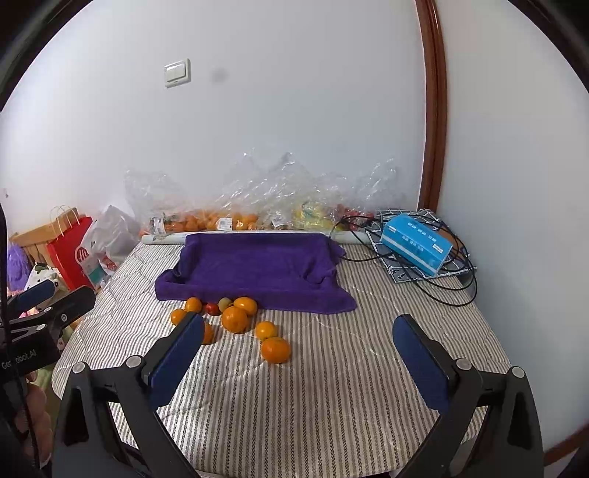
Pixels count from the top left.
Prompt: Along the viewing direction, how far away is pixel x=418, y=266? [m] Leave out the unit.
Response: 0.456

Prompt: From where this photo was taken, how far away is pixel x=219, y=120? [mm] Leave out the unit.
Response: 564

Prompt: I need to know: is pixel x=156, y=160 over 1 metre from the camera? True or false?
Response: False

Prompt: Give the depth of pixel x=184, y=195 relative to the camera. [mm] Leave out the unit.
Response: 603

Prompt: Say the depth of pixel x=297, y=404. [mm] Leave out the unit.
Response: 248

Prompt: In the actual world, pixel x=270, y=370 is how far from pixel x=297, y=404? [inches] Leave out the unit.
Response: 2.6

